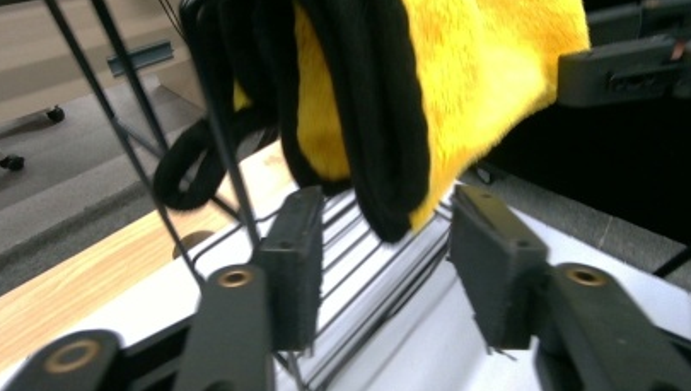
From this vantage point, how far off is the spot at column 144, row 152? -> 1.457m
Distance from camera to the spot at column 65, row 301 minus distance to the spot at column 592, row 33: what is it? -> 0.155m
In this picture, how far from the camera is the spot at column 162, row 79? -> 1.788m
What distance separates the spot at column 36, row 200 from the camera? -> 1.258m
